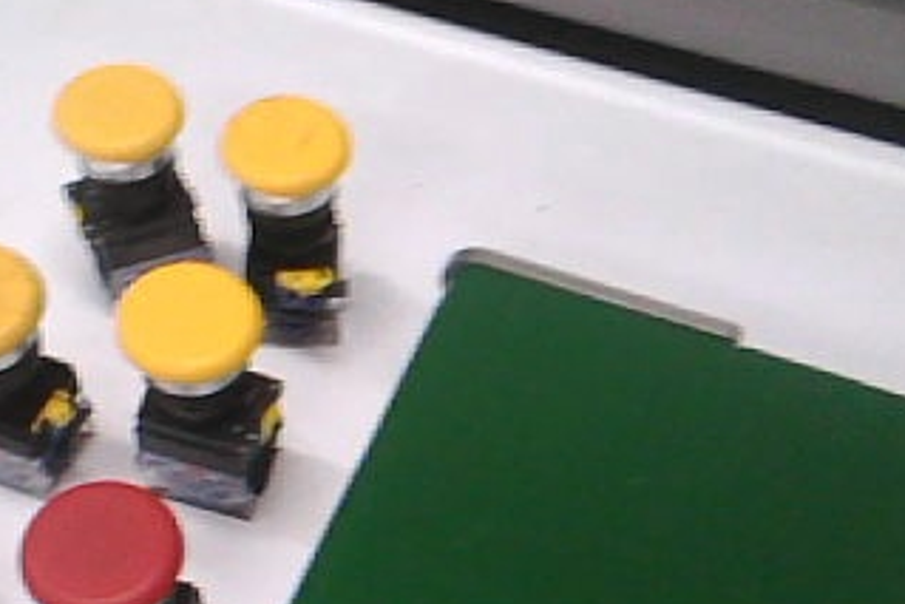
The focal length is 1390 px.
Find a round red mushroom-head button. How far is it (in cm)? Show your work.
Location: (103, 551)
Edges: (24, 555), (182, 555)
Size in pixels = 182 − 24 = 158 px
Actual size ≈ 3.6 cm
Distance = focal length × actual size ÷ size in pixels = 1390 × 3.6 ÷ 158 = 31.7 cm
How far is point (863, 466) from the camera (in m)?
0.341
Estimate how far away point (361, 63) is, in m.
0.517
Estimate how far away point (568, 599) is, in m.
0.321
